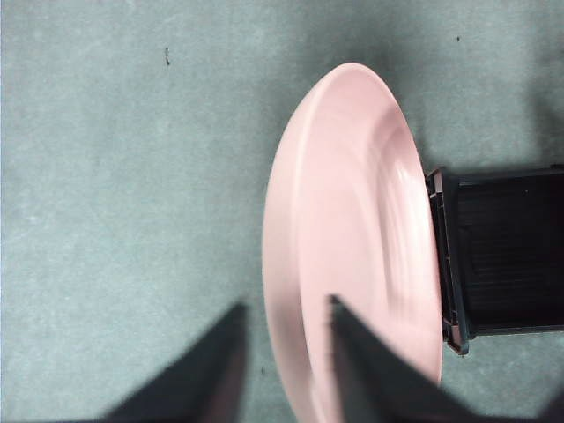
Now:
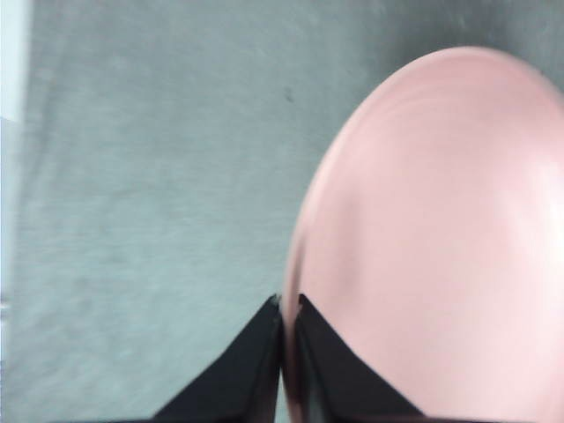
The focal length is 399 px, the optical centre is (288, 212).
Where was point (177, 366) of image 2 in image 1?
[26, 409]
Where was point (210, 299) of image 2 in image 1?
[66, 320]
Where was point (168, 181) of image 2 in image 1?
[7, 167]
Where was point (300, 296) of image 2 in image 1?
on the gripper
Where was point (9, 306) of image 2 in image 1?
out of view
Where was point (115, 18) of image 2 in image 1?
out of view
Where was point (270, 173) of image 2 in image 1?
[144, 154]
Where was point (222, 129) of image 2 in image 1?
[78, 98]
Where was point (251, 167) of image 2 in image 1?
[118, 148]
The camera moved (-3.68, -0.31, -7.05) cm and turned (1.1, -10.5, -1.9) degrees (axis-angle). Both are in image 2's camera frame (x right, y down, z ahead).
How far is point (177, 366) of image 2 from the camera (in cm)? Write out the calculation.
Same point in image 1: (26, 409)
Lens distortion: small
Corrected for the turn = (26, 409) rotated by (-1.1, 10.5, 1.9) degrees = (113, 392)
Shift in x = 113 - 177 = -64 px
Pixels from centre = 113 - 288 = -175 px
Depth = (focal length × move right - pixels from centre × move ahead) / shift = (399 × (-3.68) - (-175) × (-7.05)) / (-64) = (-1468.32 - 1233.75) / (-64) = -2702.07 / (-64) = 42.2 cm
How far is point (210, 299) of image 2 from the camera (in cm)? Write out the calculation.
Same point in image 1: (66, 320)
Lens distortion: small
Corrected for the turn = (66, 320) rotated by (-1.1, 10.5, 1.9) degrees = (150, 314)
Shift in x = 150 - 210 = -60 px
Pixels from centre = 150 - 288 = -138 px
Depth = (focal length × move right - pixels from centre × move ahead) / shift = (399 × (-3.68) - (-138) × (-7.05)) / (-60) = (-1468.32 - 972.9) / (-60) = -2441.22 / (-60) = 40.7 cm
